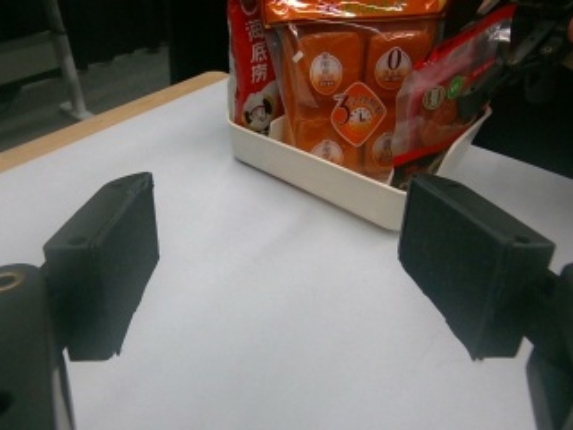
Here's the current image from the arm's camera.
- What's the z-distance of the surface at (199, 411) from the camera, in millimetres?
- ~234mm
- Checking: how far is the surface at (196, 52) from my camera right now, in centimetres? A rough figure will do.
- ~142cm
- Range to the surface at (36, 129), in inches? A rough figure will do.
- ~66in
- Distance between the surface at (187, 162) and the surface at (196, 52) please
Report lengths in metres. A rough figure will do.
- ~1.15m
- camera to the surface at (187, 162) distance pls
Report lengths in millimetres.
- ~436mm
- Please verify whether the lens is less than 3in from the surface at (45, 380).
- yes
